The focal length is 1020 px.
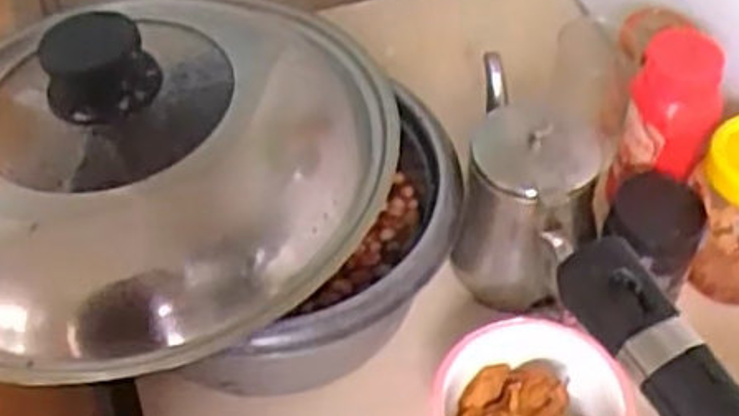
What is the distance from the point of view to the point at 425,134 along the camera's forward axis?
2.352ft

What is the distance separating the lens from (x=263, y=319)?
0.596 meters

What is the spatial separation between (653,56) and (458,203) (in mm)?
170

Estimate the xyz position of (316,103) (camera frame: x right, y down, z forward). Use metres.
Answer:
(-0.037, -0.074, 0.730)

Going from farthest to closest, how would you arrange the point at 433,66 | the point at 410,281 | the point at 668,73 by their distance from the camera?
1. the point at 433,66
2. the point at 668,73
3. the point at 410,281

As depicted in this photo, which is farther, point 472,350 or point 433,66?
point 433,66

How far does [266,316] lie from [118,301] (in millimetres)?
87

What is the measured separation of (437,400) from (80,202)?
247 mm

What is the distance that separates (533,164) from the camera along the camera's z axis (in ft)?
2.191

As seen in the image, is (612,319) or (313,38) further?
(313,38)

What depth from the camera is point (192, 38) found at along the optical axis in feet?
2.363

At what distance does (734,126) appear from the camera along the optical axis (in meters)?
0.693

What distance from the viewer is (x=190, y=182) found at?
619 mm

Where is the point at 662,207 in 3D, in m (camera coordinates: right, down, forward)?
(0.206, -0.001, 0.711)

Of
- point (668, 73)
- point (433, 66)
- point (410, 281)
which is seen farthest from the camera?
point (433, 66)

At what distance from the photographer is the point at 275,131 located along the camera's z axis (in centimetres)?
71.6

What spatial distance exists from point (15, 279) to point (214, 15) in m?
0.245

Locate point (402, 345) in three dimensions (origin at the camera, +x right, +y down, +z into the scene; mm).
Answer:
(23, 96, 706)

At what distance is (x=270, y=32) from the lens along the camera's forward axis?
0.763m

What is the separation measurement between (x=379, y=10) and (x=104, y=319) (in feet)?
1.728

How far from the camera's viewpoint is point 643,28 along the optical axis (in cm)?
76.2

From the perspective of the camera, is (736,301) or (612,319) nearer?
(612,319)

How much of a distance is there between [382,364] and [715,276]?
0.259 m
